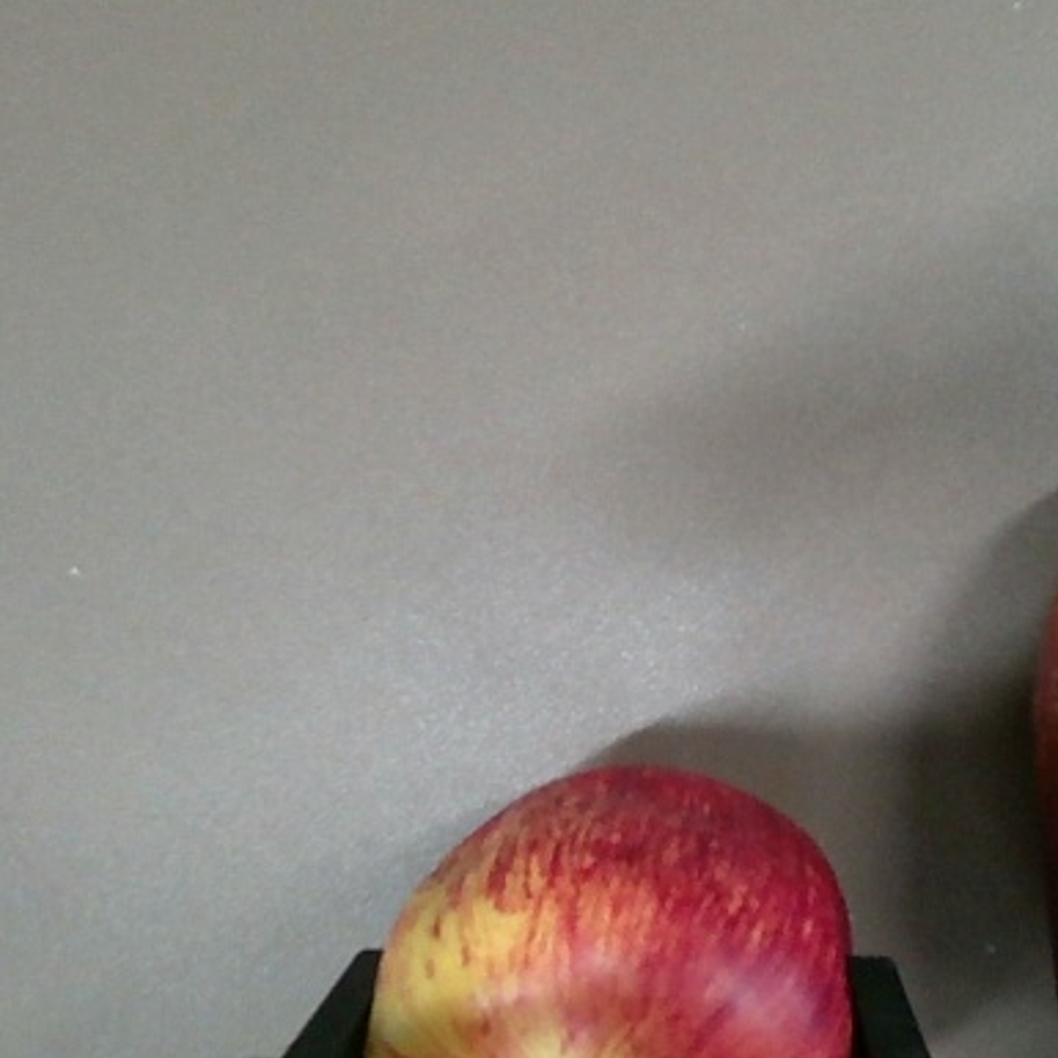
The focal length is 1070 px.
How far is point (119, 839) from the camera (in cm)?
20.7
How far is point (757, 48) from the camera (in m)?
0.18
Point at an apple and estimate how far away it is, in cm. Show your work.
Position in the image: (611, 1056)
Edges: (372, 1025), (850, 1025)
Span in the image = 850 - 372 = 478 px
True span ≈ 6.0 cm
Depth = focal length × true span / span in the image = 1070 × 6.0 / 478 = 13.4 cm
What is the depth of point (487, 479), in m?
0.19
